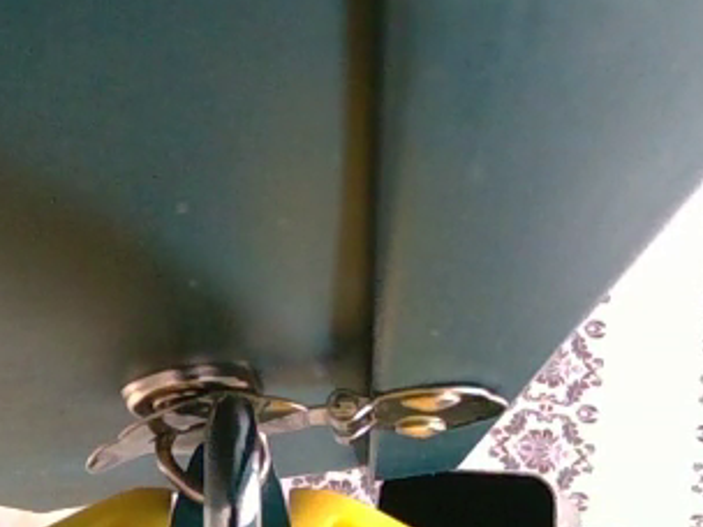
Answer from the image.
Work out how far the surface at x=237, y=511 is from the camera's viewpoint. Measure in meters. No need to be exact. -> 0.07 meters.
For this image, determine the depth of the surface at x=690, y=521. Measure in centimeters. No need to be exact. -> 66 centimeters.
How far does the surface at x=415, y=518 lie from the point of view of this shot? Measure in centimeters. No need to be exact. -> 21 centimeters.
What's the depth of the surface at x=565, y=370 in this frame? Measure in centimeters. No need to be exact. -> 68 centimeters.
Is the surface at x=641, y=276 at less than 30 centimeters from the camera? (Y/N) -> N.
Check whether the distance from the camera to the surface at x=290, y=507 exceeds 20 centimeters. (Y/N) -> N.
